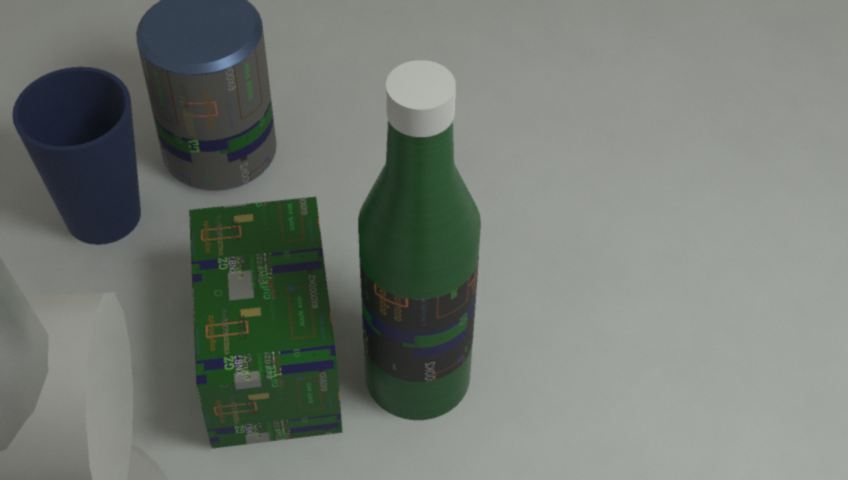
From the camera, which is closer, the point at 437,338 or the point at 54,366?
the point at 54,366

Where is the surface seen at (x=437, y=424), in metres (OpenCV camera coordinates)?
(0.007, 0.102, 0.711)

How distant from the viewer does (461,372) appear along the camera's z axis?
695 mm

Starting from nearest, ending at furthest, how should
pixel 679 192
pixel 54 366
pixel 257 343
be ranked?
1. pixel 54 366
2. pixel 257 343
3. pixel 679 192

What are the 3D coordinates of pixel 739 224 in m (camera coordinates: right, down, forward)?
(0.198, -0.010, 0.802)

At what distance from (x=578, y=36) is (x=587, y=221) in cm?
17.0

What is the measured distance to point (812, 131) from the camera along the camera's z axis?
85.3 centimetres

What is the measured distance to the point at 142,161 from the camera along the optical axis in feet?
2.725

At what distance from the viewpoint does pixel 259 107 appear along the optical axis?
0.779m

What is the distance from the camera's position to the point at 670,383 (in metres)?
0.729

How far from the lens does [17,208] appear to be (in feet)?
2.641

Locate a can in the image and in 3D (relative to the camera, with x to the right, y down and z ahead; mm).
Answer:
[209, 90], at (-124, -87, 742)

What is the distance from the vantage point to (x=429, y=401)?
2.290ft

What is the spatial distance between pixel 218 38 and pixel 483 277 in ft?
0.693

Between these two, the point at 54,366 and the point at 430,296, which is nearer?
the point at 54,366

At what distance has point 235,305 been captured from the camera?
2.234 feet

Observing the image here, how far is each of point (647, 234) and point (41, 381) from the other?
0.423 metres

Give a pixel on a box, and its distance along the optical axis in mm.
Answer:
(263, 323), 674 mm

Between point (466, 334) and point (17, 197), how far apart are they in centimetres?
32.2
